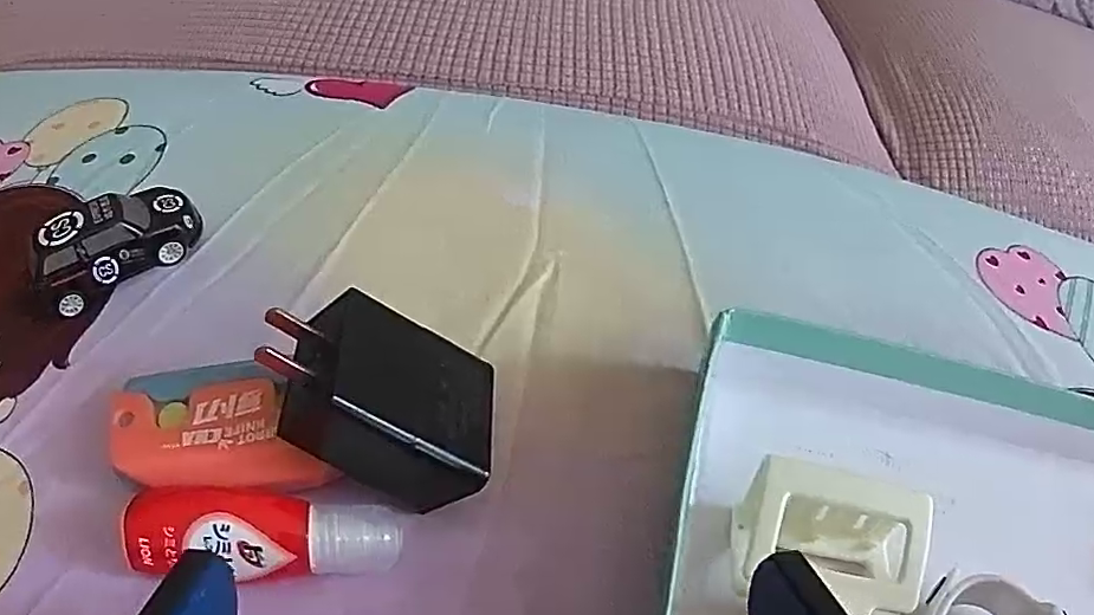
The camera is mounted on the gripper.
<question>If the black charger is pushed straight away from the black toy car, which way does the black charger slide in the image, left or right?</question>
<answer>right</answer>
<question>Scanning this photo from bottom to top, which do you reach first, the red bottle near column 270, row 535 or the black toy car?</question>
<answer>the red bottle</answer>
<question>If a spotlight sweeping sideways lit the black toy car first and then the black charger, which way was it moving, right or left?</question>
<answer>right</answer>
